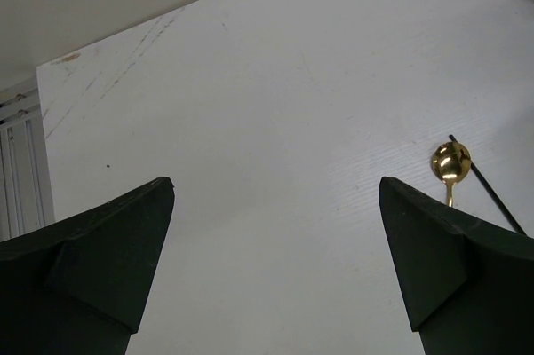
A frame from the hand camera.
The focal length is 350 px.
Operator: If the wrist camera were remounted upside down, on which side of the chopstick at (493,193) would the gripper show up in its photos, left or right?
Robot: right
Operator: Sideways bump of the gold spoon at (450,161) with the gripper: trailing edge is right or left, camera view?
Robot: left
